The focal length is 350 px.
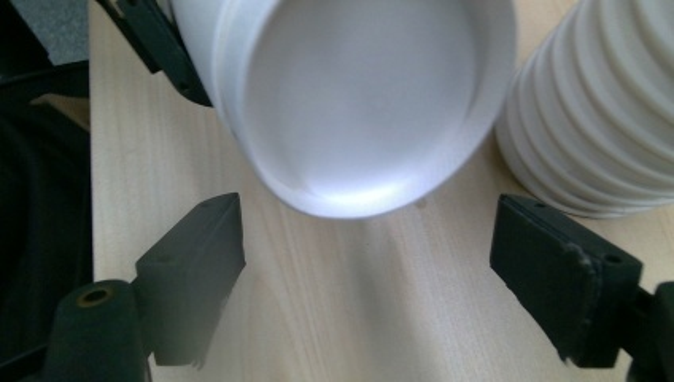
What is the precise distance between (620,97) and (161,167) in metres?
0.182

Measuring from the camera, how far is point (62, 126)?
9.62 inches

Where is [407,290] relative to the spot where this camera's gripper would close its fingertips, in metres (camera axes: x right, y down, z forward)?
(0.022, 0.037, 0.039)

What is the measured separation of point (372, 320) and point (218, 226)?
0.306ft

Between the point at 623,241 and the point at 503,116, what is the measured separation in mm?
80

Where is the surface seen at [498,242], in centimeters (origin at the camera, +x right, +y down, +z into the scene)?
(4.5, 1.4, 9.5)

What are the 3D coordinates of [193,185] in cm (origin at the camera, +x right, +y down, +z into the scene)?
(-6.7, -0.2, 16.2)

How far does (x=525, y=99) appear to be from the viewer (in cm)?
14.9

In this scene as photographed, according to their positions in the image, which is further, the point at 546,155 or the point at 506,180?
the point at 506,180

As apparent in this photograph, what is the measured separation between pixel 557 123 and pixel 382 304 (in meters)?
0.101

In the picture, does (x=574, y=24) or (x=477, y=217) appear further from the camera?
(x=477, y=217)

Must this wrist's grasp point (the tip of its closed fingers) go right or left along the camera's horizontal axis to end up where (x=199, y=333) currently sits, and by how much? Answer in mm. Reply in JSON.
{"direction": "left", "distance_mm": 36}

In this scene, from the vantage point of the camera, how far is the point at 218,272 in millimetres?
78

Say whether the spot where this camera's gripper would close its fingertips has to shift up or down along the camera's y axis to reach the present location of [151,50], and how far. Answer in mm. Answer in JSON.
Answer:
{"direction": "up", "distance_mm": 50}

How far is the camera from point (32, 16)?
2.935ft

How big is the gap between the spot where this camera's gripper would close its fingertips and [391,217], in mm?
52

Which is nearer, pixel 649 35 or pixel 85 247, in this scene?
pixel 649 35

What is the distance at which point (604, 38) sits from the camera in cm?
10.7

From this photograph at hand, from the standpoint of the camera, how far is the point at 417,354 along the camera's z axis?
144 mm

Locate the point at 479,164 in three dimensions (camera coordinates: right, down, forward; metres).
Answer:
(0.070, -0.013, 0.170)

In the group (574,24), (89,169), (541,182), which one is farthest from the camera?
(89,169)

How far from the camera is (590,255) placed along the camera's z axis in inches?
2.57

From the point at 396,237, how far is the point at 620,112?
9.2cm

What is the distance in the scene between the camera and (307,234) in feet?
0.516

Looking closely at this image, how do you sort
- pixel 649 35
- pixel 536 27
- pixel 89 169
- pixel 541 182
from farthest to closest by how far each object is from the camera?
pixel 89 169 > pixel 536 27 > pixel 541 182 > pixel 649 35

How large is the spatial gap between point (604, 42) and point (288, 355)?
15.8 cm

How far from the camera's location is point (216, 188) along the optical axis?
0.533ft
